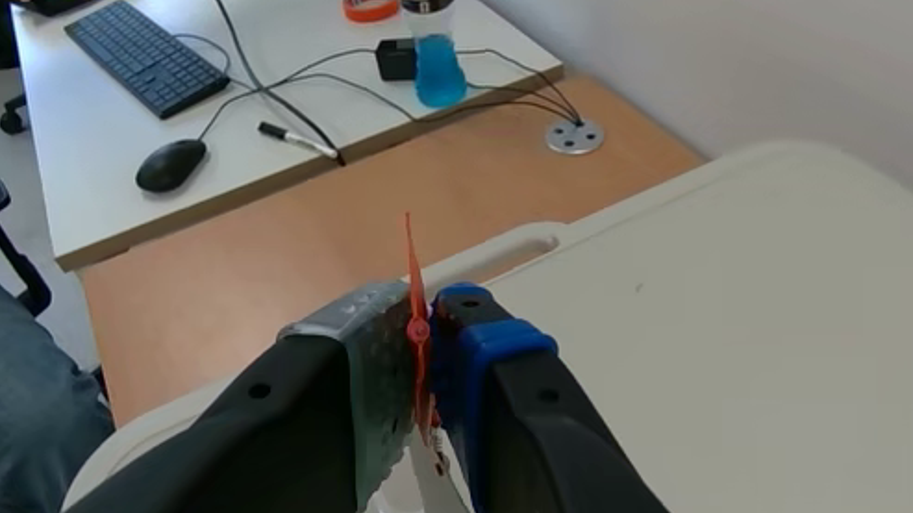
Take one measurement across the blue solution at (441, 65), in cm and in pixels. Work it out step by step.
Physical size ≈ 9.4 cm
Edge pixels: (441, 34), (441, 106)
Size in pixels = 106 − 34 = 72 px
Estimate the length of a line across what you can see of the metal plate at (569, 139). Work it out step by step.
Physical size ≈ 7.3 cm
Edge pixels: (547, 137), (604, 137)
Size in pixels = 604 − 547 = 57 px
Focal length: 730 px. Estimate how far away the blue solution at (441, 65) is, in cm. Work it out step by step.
Depth = focal length × physical size ÷ size in pixels = 730 × 9.4 ÷ 72 = 95.3 cm
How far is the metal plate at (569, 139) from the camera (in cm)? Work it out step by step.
Depth = focal length × physical size ÷ size in pixels = 730 × 7.3 ÷ 57 = 93.5 cm
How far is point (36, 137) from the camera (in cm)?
102.8
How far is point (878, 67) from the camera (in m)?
0.607
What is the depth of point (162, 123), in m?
1.020
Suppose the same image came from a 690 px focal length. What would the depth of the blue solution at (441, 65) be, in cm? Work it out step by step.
Depth = focal length × physical size ÷ size in pixels = 690 × 9.4 ÷ 72 = 90.1 cm
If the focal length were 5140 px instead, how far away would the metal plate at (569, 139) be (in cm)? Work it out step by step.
Depth = focal length × physical size ÷ size in pixels = 5140 × 7.3 ÷ 57 = 658.3 cm
